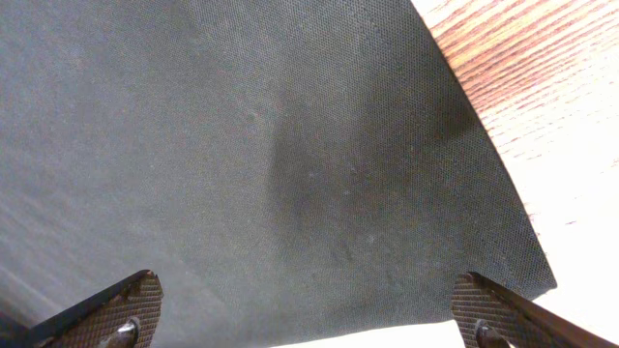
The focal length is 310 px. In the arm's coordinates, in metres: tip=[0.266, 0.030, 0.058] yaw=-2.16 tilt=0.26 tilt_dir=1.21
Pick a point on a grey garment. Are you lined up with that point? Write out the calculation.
Grey garment: at (248, 153)
Going straight down, the gripper lands at: (341, 181)
Offset right in the picture ≈ -0.049 m
Offset up in the picture ≈ 0.008 m
Picture right, in the arm's axes = (cos(yaw), sin(yaw)) = (cos(-2.16), sin(-2.16)) = (-0.556, -0.831)
Picture up, in the arm's axes = (-sin(yaw), cos(yaw)) = (0.831, -0.556)
Move = offset right × picture right + offset up × picture up = -0.049 × (-0.556, -0.831) + 0.008 × (0.831, -0.556) = (0.034, 0.036) m
New position = tip + move = (0.266, 0.030) + (0.034, 0.036) = (0.300, 0.066) m
Length of the move = √(0.034² + 0.036²) = 0.050 m
Lined up (within 0.02 m)? 0.050 ≥ 0.02, so no
